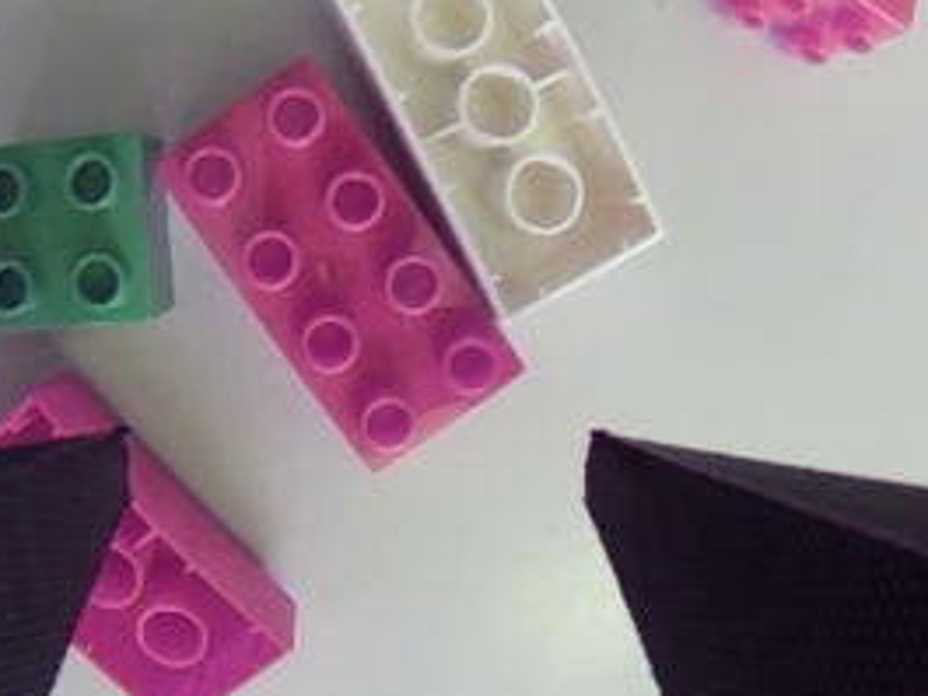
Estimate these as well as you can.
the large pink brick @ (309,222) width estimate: 30 mm
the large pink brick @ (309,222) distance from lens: 127 mm
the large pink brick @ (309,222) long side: 61 mm
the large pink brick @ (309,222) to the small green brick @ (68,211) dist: 40 mm
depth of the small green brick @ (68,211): 125 mm
